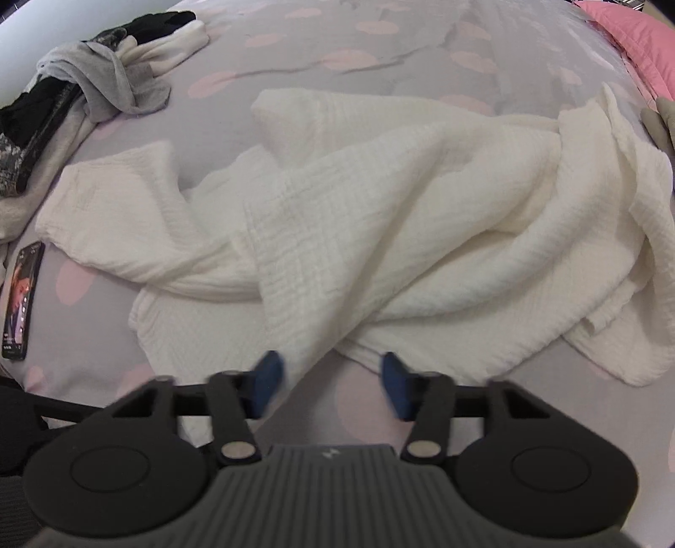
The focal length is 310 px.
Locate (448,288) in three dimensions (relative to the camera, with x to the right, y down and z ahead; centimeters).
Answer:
(6.1, 0.2, 15.8)

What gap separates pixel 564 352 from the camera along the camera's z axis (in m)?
0.176

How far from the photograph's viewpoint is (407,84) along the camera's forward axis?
0.299 m

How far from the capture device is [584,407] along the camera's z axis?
0.158 meters

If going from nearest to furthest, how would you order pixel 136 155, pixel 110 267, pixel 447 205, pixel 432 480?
pixel 432 480 → pixel 447 205 → pixel 110 267 → pixel 136 155

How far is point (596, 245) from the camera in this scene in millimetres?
169

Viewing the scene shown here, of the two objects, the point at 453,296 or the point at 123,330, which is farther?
the point at 123,330

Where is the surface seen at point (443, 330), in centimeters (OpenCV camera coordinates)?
(6.6, 2.7, 18.0)

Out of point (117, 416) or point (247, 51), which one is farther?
point (247, 51)

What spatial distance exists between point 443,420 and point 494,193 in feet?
0.479

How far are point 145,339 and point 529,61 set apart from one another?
1.930 feet

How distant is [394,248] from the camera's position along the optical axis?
0.155m

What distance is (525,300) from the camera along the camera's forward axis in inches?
7.04

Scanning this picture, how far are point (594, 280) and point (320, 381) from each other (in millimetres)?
201

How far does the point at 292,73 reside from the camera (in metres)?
0.330

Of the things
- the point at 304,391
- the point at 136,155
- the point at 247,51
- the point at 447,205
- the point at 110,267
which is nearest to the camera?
the point at 447,205

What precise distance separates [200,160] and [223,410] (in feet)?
0.944

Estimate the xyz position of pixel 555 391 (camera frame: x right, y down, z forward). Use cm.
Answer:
(15.2, 7.3, 16.7)

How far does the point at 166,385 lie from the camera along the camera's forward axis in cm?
8.0

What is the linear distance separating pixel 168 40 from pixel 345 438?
2.141 ft

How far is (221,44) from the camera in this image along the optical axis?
16.29 inches

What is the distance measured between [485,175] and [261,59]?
1.222 feet

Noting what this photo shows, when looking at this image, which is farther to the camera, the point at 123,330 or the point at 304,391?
the point at 123,330
